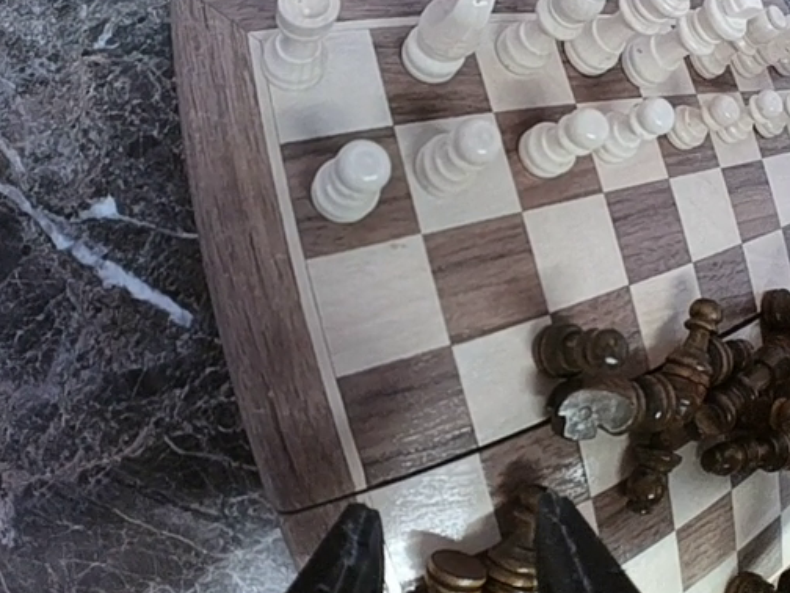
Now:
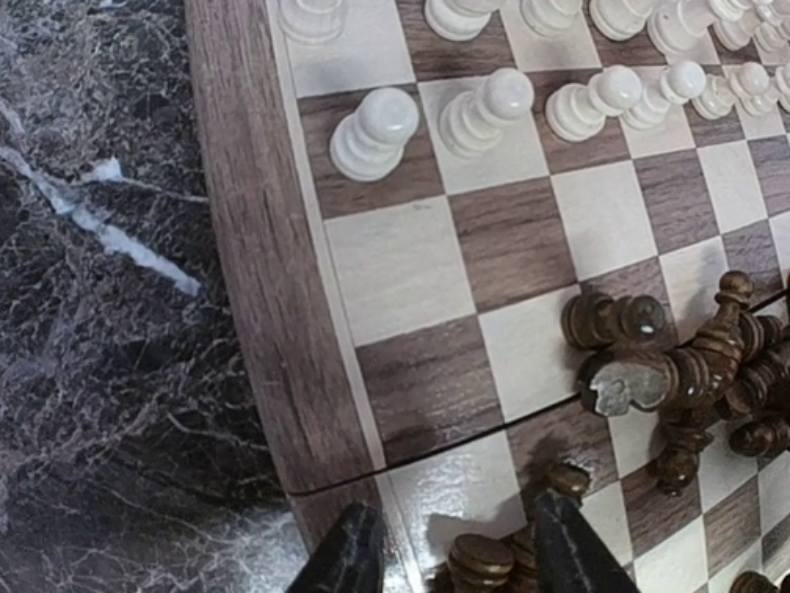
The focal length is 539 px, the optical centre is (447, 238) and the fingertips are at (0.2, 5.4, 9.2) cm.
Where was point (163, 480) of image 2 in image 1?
[161, 499]
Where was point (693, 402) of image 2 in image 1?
[660, 426]
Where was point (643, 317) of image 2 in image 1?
[606, 349]
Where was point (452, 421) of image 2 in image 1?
[428, 445]
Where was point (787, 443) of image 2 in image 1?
[759, 461]
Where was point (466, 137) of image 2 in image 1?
[439, 179]
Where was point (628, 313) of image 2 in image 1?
[592, 346]
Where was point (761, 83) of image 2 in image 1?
[731, 115]
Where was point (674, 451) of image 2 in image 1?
[644, 471]
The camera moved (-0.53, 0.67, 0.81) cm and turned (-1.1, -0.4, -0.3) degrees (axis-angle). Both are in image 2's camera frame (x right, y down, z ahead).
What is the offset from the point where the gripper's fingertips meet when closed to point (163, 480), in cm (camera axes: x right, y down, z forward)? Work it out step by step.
In image 1: (161, 499)
Lens distortion: too large to triangulate
Depth by eye ≈ 11.9 cm
Right of the camera ≈ -7.5 cm
Down from the camera ≈ 6.4 cm
From the fingertips = (right, down, depth) - fingertips = (-7.5, 6.4, 11.9) - (0.2, 5.4, 9.2) = (-7.7, 1.0, 2.7) cm
Is that point where the fingertips would close? no
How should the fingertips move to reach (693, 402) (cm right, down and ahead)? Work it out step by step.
In image 1: (660, 426)
Lens distortion: too large to triangulate
Depth by eye ≈ 13.2 cm
Right of the camera ≈ 6.7 cm
Down from the camera ≈ 4.5 cm
From the fingertips = (right, down, depth) - fingertips = (6.7, 4.5, 13.2) - (0.2, 5.4, 9.2) = (6.5, -0.9, 4.0) cm
Is that point where the fingertips would close? no
